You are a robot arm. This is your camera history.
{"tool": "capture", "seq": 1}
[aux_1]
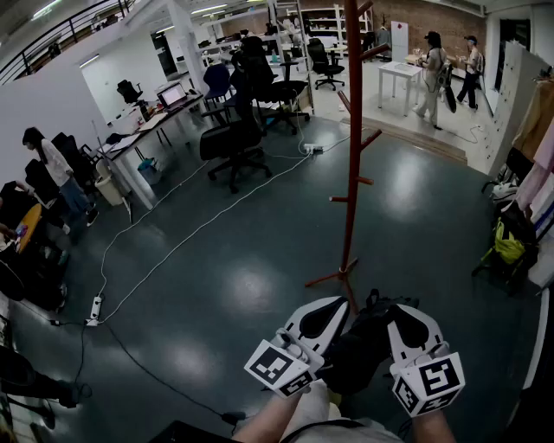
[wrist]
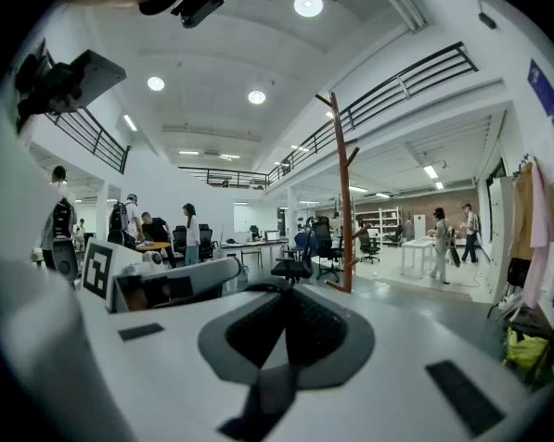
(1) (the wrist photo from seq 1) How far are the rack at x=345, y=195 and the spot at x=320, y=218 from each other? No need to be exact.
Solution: It's about 238 cm.
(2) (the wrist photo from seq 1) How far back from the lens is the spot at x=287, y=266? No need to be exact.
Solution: About 184 cm.
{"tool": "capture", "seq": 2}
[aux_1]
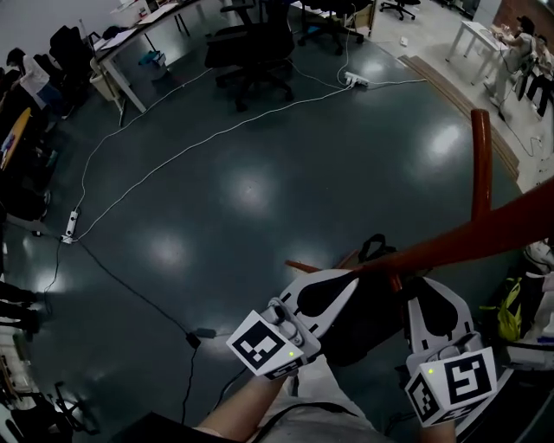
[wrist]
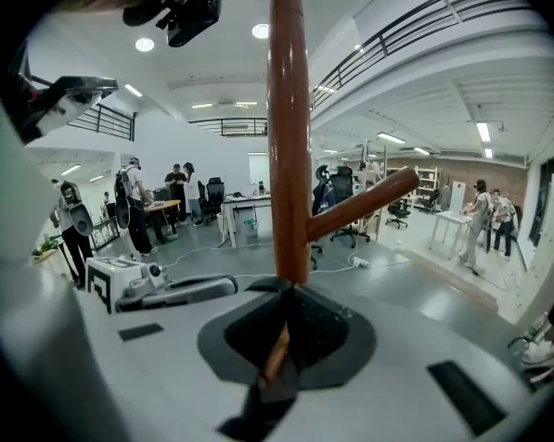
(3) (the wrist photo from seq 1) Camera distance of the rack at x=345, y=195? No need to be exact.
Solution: 50 cm from the camera.
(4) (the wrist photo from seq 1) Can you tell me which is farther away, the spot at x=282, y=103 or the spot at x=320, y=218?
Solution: The spot at x=282, y=103, it's more distant.
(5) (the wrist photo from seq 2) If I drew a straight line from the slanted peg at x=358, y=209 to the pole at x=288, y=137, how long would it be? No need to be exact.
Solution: Around 7 cm, point to point.
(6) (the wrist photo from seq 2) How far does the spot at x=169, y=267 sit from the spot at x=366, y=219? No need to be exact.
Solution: The distance is about 343 cm.
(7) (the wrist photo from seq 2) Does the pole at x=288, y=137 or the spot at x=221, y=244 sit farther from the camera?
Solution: It would be the spot at x=221, y=244.
